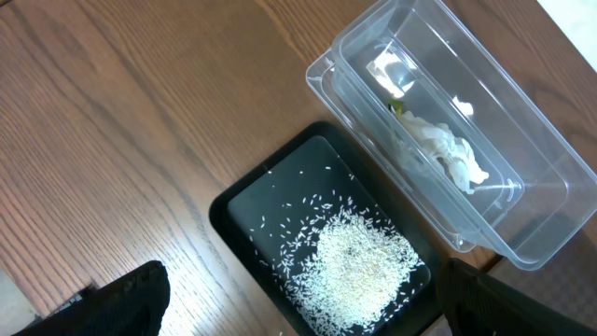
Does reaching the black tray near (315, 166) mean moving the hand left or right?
Pretty sure it's right.
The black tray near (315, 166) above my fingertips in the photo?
Yes.
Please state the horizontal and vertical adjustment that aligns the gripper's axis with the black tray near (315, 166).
Go 19 millimetres right and 102 millimetres down.
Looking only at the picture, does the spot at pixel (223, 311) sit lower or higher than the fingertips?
In the picture, the spot at pixel (223, 311) appears lower than the fingertips.
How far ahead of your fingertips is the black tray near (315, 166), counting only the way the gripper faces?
Roughly 290 millimetres ahead of the tips.
